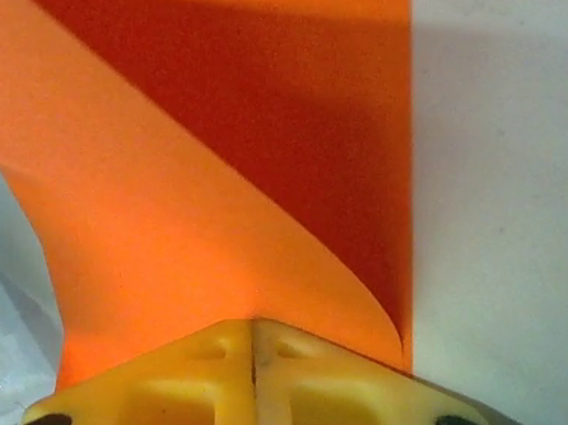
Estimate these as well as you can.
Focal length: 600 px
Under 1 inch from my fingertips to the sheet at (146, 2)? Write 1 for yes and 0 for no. 0
